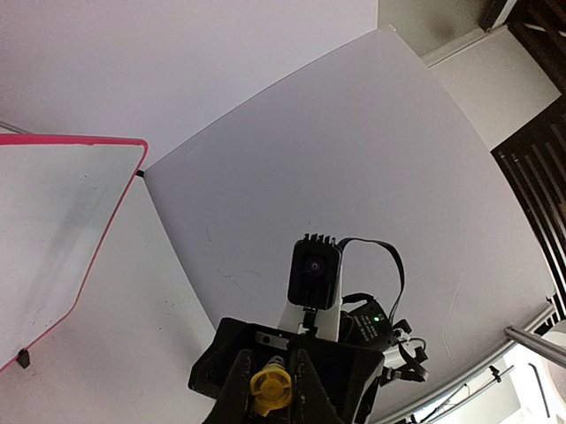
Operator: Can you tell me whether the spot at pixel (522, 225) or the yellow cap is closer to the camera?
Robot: the yellow cap
